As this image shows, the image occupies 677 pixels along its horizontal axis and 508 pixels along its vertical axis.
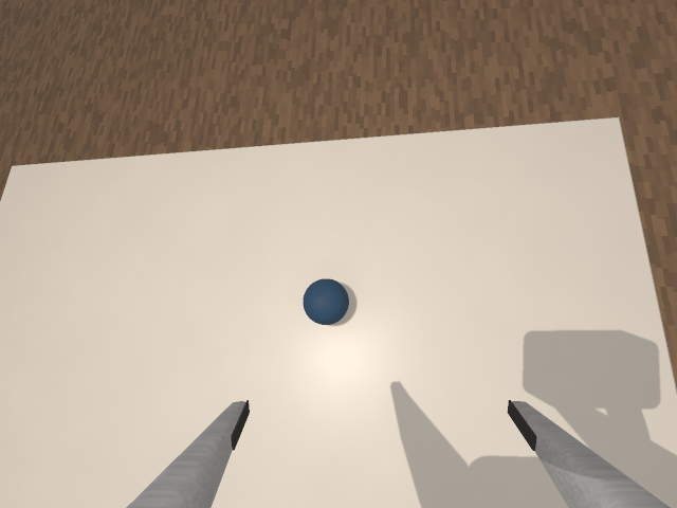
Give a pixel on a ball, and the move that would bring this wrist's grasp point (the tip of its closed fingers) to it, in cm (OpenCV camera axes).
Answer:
(326,302), offset (-2.5, -1.4, 17.6)

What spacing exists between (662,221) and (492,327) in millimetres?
1175

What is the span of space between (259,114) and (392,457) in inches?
58.26

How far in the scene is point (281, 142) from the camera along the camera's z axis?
4.730 ft

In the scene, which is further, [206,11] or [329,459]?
[206,11]

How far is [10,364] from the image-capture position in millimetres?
398

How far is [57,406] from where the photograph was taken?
14.65 inches

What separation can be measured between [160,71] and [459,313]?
192.2 centimetres

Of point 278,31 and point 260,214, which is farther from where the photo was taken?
point 278,31

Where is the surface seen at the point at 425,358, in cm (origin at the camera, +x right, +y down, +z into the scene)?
(7.9, 9.4, 31.6)

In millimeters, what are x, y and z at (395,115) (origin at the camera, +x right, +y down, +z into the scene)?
(222, -541, 1374)

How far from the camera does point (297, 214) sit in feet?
1.250

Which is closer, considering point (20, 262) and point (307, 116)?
point (20, 262)

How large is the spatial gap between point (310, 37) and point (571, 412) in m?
1.718

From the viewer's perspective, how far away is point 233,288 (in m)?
0.371

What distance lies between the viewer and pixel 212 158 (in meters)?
0.424

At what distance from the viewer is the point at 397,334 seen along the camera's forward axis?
326mm

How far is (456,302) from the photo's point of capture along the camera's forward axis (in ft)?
1.065
